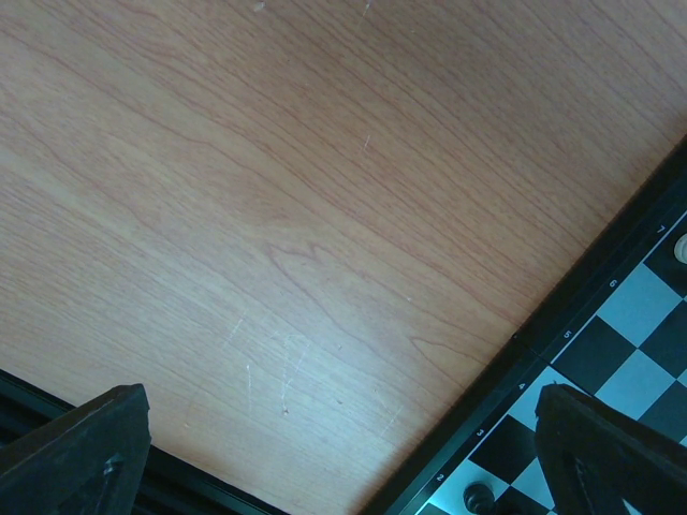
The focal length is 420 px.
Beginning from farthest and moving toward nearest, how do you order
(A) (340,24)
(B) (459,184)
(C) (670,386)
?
1. (C) (670,386)
2. (B) (459,184)
3. (A) (340,24)

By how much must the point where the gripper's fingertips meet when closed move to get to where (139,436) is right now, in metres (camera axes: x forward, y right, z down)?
(-0.004, -0.045, 0.004)

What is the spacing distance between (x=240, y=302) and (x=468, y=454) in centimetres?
13.9

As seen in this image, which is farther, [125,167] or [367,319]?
[367,319]

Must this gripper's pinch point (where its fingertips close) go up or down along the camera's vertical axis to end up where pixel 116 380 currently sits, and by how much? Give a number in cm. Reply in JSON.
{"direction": "down", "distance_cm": 2.4}

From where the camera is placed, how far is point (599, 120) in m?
0.19

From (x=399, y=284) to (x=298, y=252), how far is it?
0.167ft

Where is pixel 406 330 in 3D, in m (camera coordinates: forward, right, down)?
(0.210, 0.033, 0.035)

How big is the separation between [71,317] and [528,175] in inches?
8.74

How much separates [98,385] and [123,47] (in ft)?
0.50

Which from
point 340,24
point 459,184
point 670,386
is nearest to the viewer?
point 340,24

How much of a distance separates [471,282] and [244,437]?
0.460 ft

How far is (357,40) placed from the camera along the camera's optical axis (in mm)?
173

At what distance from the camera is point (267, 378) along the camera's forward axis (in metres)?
0.21

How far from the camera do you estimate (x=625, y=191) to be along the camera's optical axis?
0.20 m

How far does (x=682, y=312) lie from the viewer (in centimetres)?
20.4

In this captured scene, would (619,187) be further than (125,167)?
Yes

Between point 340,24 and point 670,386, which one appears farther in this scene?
point 670,386

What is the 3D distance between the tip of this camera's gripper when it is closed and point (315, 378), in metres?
0.12

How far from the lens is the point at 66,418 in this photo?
2.92 inches

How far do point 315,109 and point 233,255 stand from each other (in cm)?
7.4

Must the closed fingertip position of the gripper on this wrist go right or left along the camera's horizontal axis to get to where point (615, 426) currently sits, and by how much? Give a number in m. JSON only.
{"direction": "right", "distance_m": 0.046}

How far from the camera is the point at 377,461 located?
22.8 cm

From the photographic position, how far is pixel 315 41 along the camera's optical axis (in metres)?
0.17

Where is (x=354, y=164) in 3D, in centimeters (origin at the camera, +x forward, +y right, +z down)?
(18.7, 0.7, -4.2)

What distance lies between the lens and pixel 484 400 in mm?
210

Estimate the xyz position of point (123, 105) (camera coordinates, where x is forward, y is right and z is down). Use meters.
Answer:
(0.171, -0.089, -0.064)
